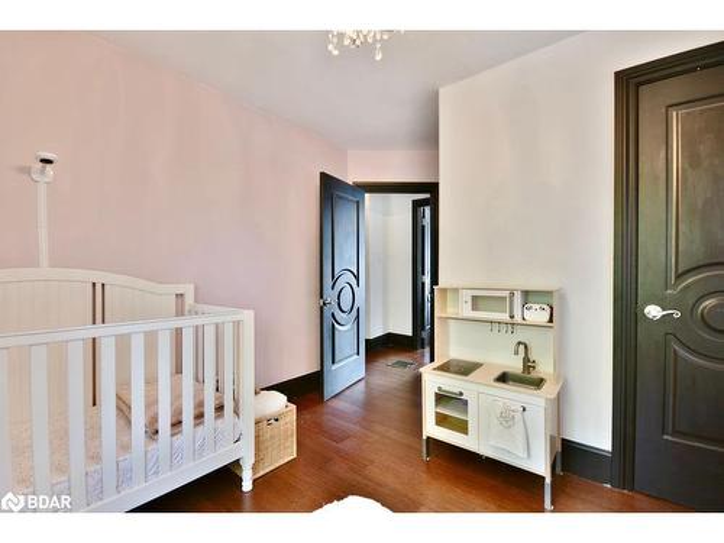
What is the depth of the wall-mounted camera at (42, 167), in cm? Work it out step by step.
Edges: (47, 152), (39, 183)
Actual size ~ 14.9 cm
Size in pixels = sqrt((47 - 39)**2 + (183 - 152)**2) = 32 px
Focal length ~ 340 px
Distance from the camera = focal length * actual size / size in pixels = 340 * 14.9 / 32 = 158.3 cm
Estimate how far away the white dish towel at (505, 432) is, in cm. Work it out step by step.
Edges: (507, 400), (507, 453)
Actual size ~ 25.0 cm
Size in pixels = 453 - 400 = 53 px
Distance from the camera = focal length * actual size / size in pixels = 340 * 25.0 / 53 = 160.4 cm
